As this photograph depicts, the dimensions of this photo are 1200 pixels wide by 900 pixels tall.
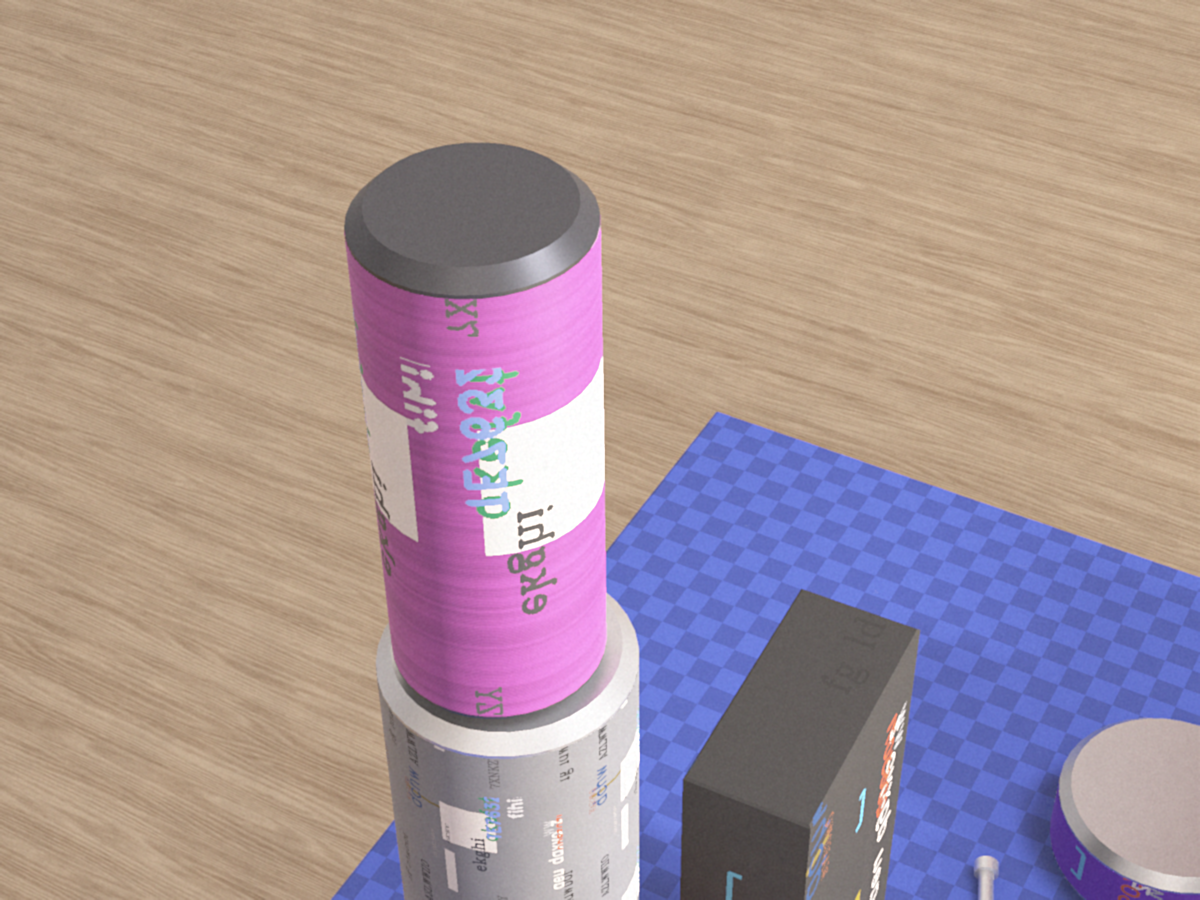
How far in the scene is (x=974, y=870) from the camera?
79.2 centimetres

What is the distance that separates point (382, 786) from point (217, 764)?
6.19 inches

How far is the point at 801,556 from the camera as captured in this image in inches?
36.64

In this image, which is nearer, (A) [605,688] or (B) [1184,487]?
(A) [605,688]

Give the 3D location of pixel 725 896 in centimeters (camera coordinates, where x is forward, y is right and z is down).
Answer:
(63.2, 3.9, 13.8)

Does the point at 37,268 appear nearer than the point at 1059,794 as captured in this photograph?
No

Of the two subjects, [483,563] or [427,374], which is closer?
[427,374]

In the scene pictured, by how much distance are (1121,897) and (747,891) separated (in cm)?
20.9

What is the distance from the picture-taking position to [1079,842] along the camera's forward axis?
771mm

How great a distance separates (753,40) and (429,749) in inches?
97.07

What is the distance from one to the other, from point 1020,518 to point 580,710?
1.631ft

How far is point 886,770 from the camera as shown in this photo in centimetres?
67.0

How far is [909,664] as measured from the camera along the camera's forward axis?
651 millimetres

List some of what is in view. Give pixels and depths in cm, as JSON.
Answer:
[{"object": "can", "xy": [484, 421], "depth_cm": 42.5}]

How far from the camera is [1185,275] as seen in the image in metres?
2.438

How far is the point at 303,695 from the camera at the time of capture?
1953 mm

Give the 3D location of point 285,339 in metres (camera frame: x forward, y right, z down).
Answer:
(2.366, -0.364, -0.128)

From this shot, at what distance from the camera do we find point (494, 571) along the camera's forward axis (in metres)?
0.454
